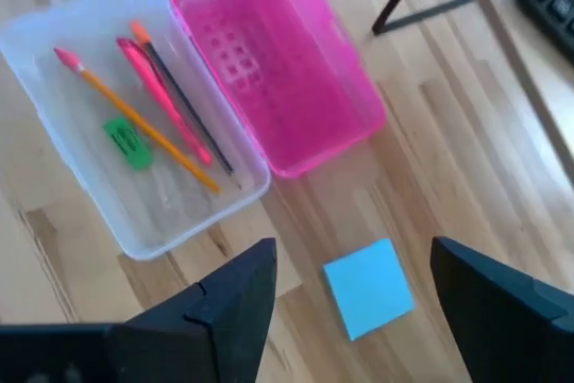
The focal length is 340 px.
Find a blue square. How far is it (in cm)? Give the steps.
Position in the image: (366, 277)
Opposite edges: (355, 252), (383, 323)
Size in the image = sqrt((383 - 355)**2 + (323 - 252)**2) = 76 px
Physical size ~ 7.8 cm
Depth = focal length * physical size / size in the image = 340 * 7.8 / 76 = 34.9 cm
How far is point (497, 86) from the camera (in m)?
0.439
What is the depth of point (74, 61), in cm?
30.2
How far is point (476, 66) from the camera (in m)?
0.434
